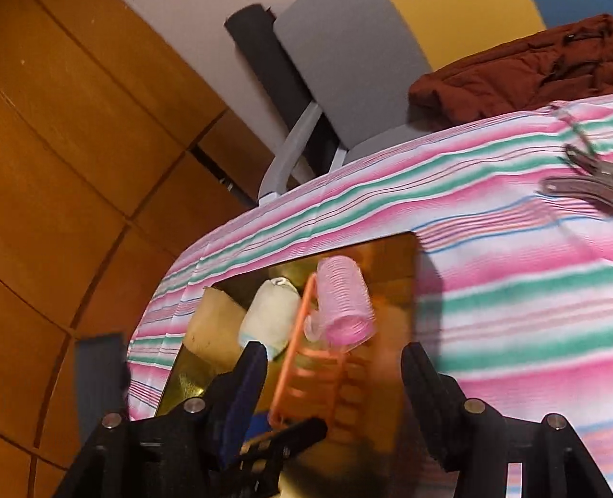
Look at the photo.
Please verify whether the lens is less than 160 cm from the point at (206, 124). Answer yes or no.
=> yes
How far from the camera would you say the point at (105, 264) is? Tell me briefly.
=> Roughly 71.8 cm from the viewpoint.
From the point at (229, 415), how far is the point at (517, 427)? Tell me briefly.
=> Looks like 8.6 cm.
